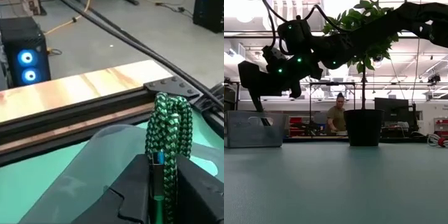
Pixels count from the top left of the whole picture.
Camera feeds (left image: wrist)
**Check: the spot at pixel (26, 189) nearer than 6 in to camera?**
nope

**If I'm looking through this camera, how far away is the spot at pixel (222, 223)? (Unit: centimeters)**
5.7

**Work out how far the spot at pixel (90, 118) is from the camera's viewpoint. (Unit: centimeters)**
34.2

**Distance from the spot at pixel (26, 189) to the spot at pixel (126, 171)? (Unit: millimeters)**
197

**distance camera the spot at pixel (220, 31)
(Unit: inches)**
114.3

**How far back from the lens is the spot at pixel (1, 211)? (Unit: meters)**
0.239

